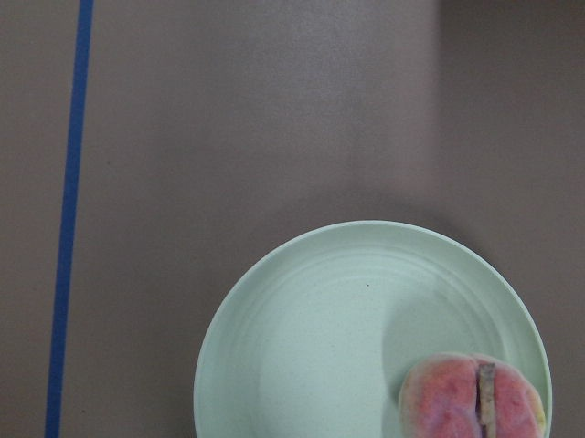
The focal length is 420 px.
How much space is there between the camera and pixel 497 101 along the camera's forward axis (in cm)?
30.8

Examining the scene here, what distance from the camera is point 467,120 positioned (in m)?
0.307

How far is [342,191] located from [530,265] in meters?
0.146

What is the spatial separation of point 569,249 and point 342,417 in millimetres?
203

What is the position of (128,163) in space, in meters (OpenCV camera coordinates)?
(-0.117, -0.038, 0.301)

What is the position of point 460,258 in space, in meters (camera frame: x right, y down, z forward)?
(0.112, 0.028, 0.282)

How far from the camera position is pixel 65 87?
30.2 cm

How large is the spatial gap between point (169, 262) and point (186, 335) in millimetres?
53

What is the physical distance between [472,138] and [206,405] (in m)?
0.260

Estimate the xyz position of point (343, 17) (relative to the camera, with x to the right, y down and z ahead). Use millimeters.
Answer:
(37, -146, 308)

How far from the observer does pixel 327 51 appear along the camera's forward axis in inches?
12.09

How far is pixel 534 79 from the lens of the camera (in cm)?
30.9

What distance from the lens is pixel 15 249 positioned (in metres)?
0.297

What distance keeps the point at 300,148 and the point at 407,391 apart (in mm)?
175

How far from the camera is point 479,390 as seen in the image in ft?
0.762

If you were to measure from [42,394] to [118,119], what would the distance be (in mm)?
201

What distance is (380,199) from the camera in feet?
0.994

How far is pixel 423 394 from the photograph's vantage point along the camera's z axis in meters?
0.239
